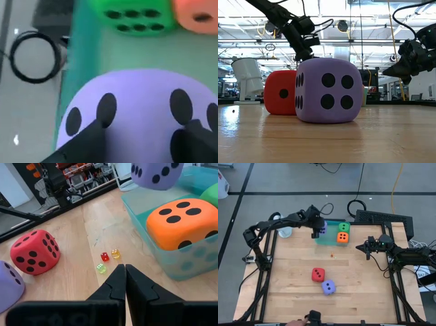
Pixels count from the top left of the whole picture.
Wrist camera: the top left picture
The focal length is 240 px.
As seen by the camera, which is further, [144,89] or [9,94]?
[9,94]

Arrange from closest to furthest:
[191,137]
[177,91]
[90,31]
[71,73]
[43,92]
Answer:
[191,137]
[177,91]
[71,73]
[90,31]
[43,92]

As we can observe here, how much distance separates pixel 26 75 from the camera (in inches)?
54.67

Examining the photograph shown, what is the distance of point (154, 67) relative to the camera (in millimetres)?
253

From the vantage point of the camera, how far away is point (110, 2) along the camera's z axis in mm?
191

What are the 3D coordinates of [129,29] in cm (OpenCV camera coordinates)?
(2.2, -5.5, 25.0)

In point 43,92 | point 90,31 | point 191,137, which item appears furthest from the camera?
point 43,92

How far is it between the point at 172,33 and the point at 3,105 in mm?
1453

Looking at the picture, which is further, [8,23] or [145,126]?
[8,23]

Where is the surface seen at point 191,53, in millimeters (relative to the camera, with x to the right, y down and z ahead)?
(85, -29, 240)

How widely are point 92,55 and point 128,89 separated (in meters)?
0.163

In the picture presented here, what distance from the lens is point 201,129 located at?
91 millimetres

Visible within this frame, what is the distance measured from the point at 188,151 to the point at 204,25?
0.499 ft

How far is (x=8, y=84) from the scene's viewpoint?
151.5cm

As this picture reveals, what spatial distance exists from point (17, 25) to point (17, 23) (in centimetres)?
1.5

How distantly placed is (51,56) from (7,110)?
17.68 inches

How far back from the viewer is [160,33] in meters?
0.257

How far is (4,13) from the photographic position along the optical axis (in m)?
1.671

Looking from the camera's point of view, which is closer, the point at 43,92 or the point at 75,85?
the point at 75,85

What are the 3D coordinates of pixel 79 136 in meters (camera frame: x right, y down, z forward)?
(-0.011, 0.020, 0.087)

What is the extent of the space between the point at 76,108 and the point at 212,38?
0.582 ft

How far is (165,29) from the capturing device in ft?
0.826

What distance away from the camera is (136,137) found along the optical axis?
9.4cm
